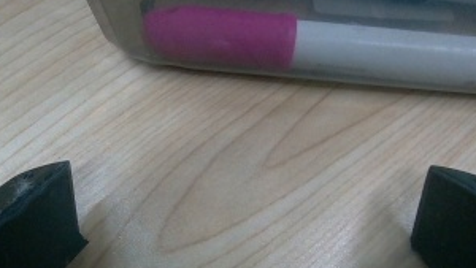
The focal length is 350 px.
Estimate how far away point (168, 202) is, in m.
0.10
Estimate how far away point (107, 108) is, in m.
0.12
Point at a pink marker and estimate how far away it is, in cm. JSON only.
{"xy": [194, 34], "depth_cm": 10.5}
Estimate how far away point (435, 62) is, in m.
0.11
